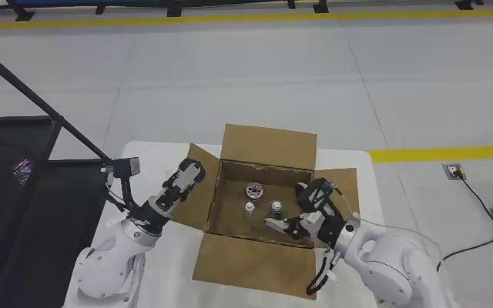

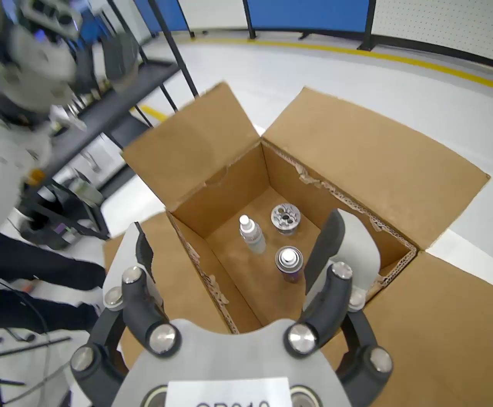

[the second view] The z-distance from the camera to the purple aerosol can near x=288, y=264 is 28.6 centimetres.
